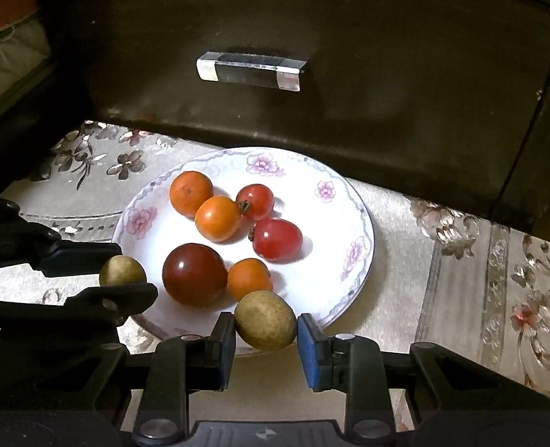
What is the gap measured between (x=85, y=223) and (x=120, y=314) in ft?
0.60

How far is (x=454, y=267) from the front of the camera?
25.1 cm

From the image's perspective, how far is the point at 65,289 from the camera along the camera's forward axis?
251mm

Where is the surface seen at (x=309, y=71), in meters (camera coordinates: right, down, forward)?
(0.027, -0.119, 0.268)

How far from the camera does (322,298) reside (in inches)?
8.84

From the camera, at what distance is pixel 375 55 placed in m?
0.24

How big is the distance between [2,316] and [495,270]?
30.2cm

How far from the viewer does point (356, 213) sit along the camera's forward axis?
253mm

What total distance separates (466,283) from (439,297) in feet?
0.09

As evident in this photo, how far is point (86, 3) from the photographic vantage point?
11.15 inches

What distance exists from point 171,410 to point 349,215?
8.42 inches

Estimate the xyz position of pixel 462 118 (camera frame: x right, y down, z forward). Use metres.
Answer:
(0.141, -0.080, 0.241)

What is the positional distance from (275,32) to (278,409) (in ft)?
0.86

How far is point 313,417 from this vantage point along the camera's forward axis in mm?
187

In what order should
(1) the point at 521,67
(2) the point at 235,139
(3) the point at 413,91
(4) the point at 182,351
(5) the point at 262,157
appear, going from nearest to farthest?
(4) the point at 182,351 < (1) the point at 521,67 < (3) the point at 413,91 < (5) the point at 262,157 < (2) the point at 235,139

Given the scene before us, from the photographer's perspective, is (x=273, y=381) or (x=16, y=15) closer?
(x=273, y=381)

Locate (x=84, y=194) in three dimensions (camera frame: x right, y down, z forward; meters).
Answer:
(-0.187, -0.030, 0.323)

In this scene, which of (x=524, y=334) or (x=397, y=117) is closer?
(x=524, y=334)

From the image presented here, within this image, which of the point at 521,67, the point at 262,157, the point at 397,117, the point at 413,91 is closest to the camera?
the point at 521,67

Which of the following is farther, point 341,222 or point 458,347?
point 341,222

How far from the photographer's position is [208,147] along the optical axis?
0.35 meters

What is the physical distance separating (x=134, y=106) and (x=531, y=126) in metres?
0.38

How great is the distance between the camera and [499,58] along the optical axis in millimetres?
196
